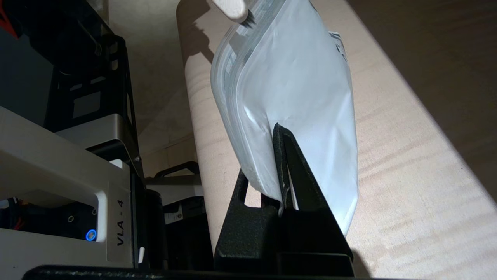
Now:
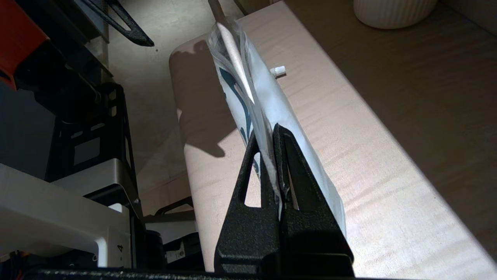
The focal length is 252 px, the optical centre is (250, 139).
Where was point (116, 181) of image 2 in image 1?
[117, 137]
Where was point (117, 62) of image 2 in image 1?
[118, 19]
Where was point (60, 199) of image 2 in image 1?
[59, 148]
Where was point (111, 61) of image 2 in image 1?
[112, 17]
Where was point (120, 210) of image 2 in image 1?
[121, 166]
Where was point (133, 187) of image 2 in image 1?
[134, 145]
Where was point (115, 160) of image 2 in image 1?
[115, 115]
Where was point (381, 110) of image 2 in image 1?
[409, 73]
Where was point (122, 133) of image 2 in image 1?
[123, 88]
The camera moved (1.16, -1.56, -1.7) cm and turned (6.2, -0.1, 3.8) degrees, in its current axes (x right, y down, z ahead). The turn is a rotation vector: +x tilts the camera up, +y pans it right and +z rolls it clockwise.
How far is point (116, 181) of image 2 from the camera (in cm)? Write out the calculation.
In image 1: (117, 137)
Lens distortion: small
Without the rotation = (117, 137) rotated by (-6.2, 0.1, -3.8) degrees = (118, 173)
Parallax in y = 173 - 181 = -8 px, too small to triangulate
Depth by eye ≈ 41.2 cm
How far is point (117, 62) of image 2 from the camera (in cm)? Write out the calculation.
In image 1: (118, 19)
Lens distortion: small
Without the rotation = (118, 19) rotated by (-6.2, 0.1, -3.8) degrees = (118, 59)
Parallax in y = 59 - 62 = -3 px, too small to triangulate
Depth by eye ≈ 191.0 cm
